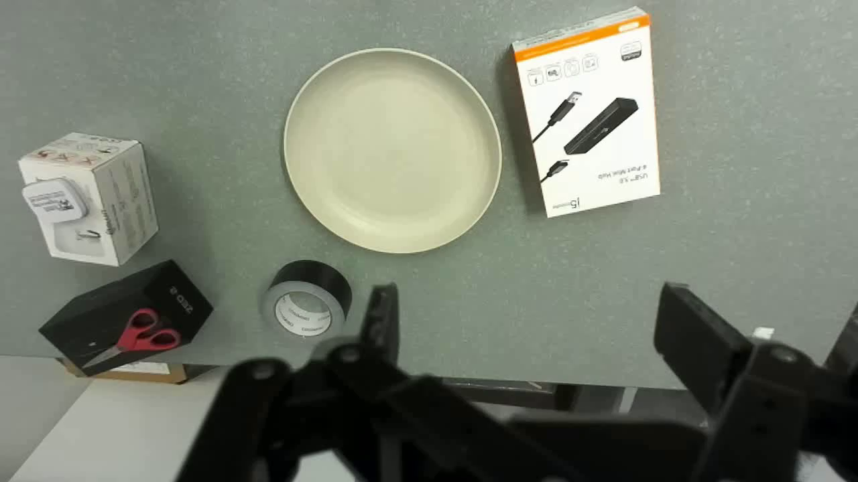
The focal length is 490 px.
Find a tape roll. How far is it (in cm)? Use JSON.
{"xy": [314, 312], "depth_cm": 73.8}
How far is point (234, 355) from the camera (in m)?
0.81
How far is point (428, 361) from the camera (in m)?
0.78
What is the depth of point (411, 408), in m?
0.09
